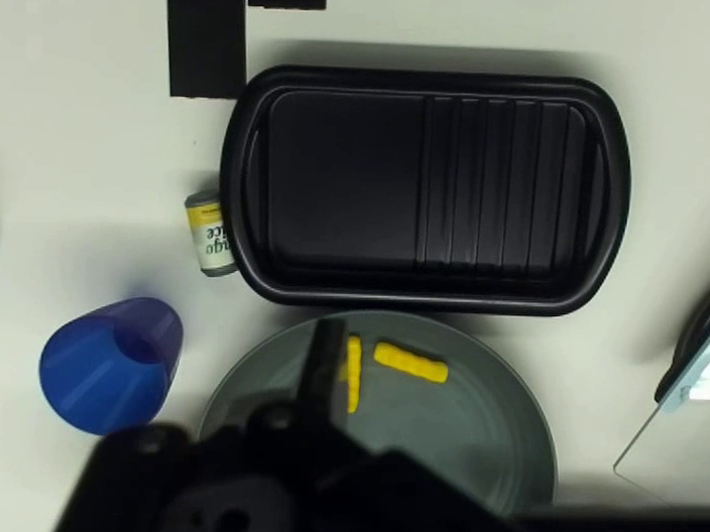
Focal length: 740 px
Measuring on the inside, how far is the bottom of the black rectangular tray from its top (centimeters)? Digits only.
2.8
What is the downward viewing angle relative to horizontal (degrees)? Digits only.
73
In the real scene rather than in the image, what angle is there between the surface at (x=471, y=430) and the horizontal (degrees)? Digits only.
1
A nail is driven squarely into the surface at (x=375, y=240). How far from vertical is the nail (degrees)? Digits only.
1
